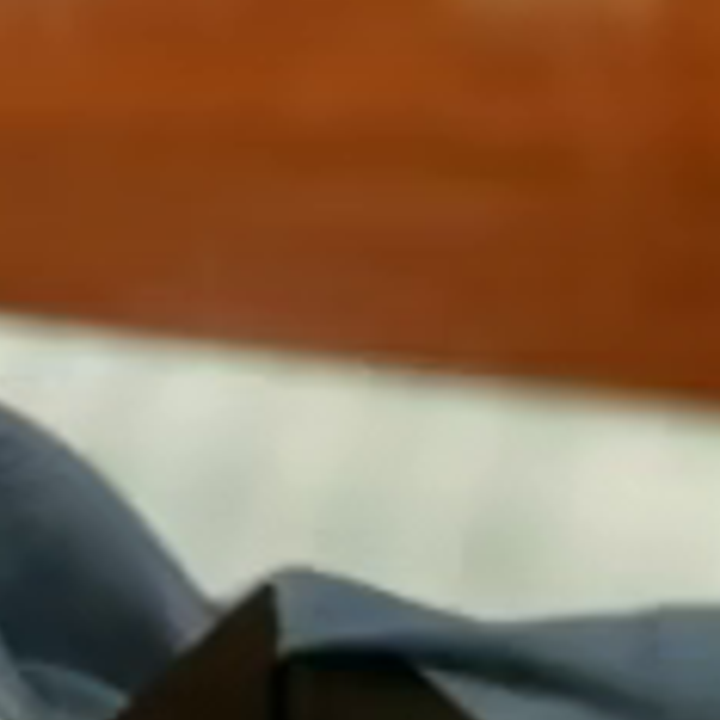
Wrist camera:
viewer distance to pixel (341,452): 72 cm.
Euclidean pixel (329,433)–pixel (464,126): 17 cm.
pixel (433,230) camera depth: 73 cm.
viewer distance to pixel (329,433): 73 cm.
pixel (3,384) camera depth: 81 cm.
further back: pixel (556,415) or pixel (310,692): Pixel (556,415).
